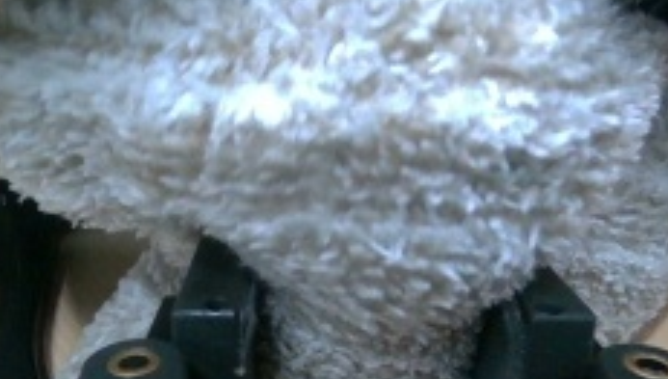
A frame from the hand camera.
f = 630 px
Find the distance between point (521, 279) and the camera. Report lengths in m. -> 0.084
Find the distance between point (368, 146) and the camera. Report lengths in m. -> 0.079
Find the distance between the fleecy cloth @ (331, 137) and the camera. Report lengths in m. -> 0.078
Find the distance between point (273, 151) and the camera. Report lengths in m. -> 0.079
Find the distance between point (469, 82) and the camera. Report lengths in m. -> 0.082
